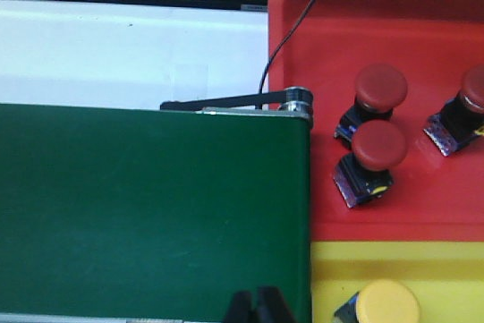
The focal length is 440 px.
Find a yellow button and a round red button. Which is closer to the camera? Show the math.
Yellow button: pixel (386, 306), depth ≈ 26.1 cm
Round red button: pixel (378, 143), depth ≈ 30.1 cm
Depths: 26.1 < 30.1
Closer to the camera: yellow button
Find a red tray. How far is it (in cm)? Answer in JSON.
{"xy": [479, 194], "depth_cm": 37.2}
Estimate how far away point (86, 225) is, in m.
0.282
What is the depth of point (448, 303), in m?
0.336
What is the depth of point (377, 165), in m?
0.298
